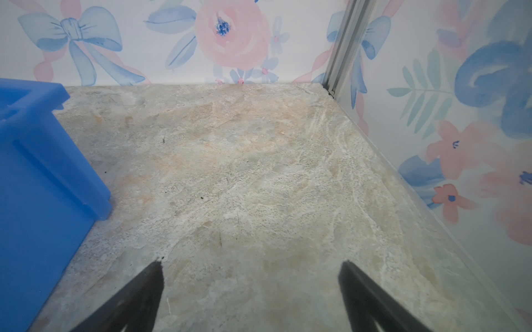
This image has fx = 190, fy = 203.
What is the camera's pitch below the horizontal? ~48°
